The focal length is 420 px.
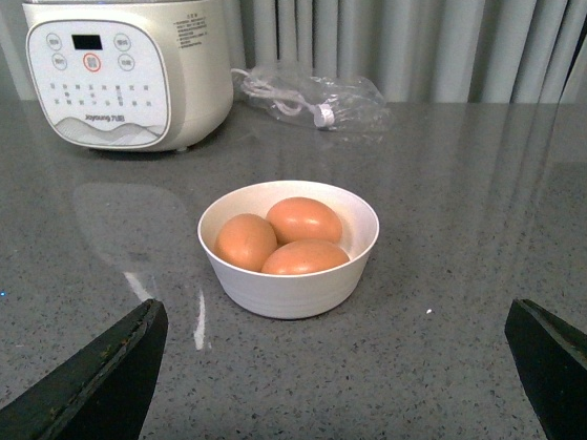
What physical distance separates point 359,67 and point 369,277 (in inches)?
19.23

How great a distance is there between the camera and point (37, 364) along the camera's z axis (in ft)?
0.782

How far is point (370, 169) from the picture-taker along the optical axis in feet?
1.531

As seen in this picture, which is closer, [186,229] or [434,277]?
[434,277]

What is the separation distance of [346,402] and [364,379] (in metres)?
0.018

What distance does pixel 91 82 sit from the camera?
1.429ft

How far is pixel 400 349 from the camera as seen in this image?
0.244 m

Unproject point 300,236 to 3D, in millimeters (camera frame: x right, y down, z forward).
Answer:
(5, 12, 295)

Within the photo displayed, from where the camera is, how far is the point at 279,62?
2.213 ft

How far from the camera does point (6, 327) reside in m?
0.265

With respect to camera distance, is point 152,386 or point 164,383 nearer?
point 152,386

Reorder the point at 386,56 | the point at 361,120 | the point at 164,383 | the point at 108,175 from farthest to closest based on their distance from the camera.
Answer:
the point at 386,56 > the point at 361,120 > the point at 108,175 > the point at 164,383

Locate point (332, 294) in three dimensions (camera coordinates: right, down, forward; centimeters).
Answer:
(2.4, 4.5, 25.3)

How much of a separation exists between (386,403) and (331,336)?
5.3cm

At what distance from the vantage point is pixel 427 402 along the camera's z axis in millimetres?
213

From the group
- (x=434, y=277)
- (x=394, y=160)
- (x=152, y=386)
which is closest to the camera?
(x=152, y=386)

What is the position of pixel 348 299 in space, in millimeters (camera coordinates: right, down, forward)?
(37, 54, 281)

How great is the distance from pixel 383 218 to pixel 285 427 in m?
0.215

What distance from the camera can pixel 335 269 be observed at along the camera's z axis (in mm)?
236

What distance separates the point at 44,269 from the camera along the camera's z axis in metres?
0.316

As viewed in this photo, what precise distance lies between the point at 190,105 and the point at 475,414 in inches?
15.76

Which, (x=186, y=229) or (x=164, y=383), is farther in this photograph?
(x=186, y=229)

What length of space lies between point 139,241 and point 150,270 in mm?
45
